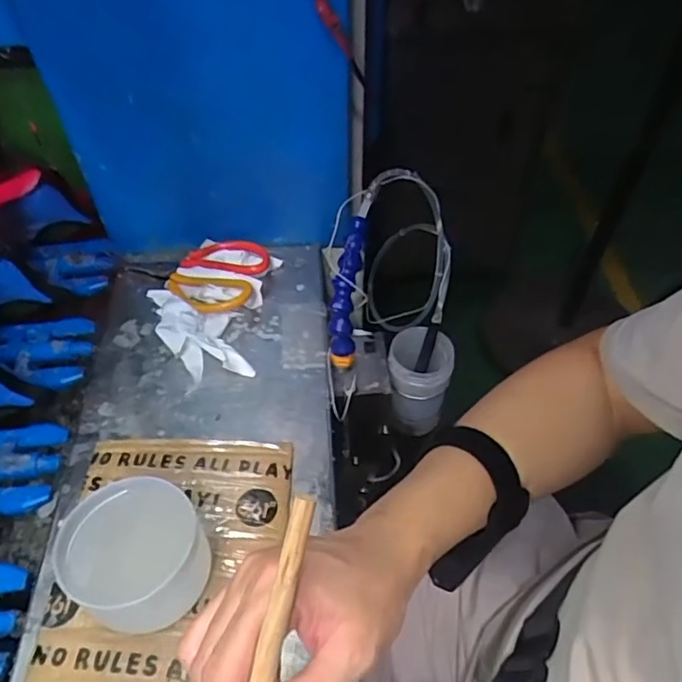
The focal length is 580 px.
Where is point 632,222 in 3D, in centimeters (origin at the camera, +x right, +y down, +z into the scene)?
(70.3, -28.5, 139.7)

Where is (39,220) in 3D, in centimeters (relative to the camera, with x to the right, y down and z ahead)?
(-38.5, -15.4, 74.0)

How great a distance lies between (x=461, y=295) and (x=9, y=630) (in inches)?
51.10

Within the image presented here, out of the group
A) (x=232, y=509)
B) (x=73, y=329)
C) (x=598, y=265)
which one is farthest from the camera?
(x=598, y=265)

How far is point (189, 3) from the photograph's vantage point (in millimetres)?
491

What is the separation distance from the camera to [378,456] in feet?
3.427

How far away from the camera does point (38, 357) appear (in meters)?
0.648

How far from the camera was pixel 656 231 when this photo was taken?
146.0 centimetres

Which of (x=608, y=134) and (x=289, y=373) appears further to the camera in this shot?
(x=608, y=134)

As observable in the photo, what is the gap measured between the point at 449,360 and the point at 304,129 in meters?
0.307

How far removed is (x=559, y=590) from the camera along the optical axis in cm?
41.1

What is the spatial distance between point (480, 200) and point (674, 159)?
1.509ft

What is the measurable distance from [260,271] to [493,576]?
393 millimetres

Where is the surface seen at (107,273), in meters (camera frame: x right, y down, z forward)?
(-0.300, -0.086, 0.743)

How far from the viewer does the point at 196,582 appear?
1.446 ft

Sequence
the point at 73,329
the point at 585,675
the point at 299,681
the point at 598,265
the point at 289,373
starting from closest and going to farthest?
the point at 299,681, the point at 585,675, the point at 289,373, the point at 73,329, the point at 598,265

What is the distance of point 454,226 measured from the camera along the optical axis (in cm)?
127.7

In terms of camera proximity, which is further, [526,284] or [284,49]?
[526,284]

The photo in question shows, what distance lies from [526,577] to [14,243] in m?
0.751

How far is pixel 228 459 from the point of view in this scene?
0.507 metres

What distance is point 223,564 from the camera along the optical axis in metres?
0.453

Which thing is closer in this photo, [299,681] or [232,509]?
[299,681]

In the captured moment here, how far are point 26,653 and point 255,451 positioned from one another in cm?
22.0
